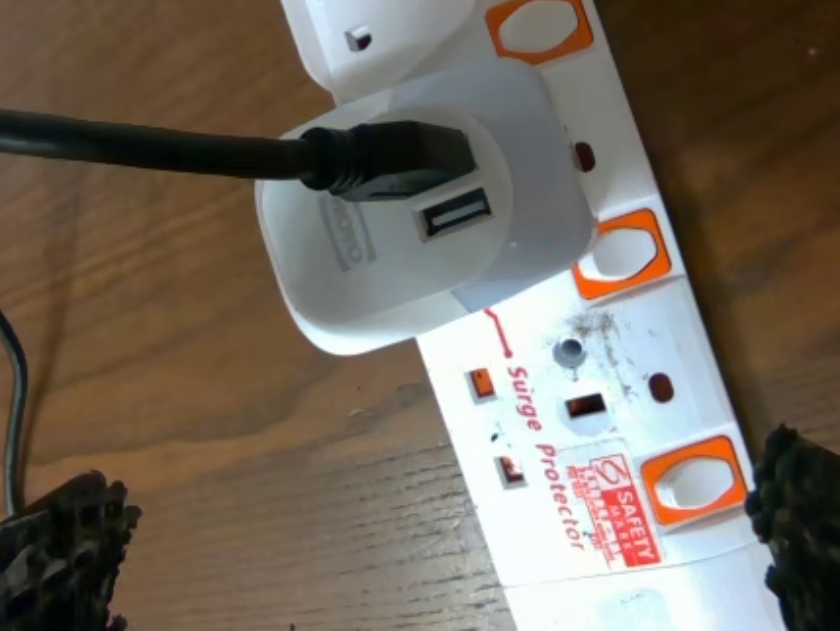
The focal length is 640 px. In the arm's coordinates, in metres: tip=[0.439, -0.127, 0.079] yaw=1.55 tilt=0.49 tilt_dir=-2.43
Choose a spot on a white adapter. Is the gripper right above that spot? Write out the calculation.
White adapter: pixel (390, 267)
Where the gripper would land: (500, 402)
Offset right in the picture ≈ -0.015 m
Offset up in the picture ≈ 0.035 m
Picture right, in the arm's axes = (cos(yaw), sin(yaw)) = (cos(1.55), sin(1.55)) = (0.021, 1.000)
Picture up, in the arm's axes = (-sin(yaw), cos(yaw)) = (-1.000, 0.021)
Move = offset right × picture right + offset up × picture up = -0.015 × (0.021, 1.000) + 0.035 × (-1.000, 0.021) = (-0.035, -0.014) m
Target = tip + move = (0.439, -0.127) + (-0.035, -0.014) = (0.404, -0.141) m
Length of the move = √((-0.035)² + (-0.014)²) = 0.038 m
Lined up (within 0.02 m)? 0.038 ≥ 0.02, so no
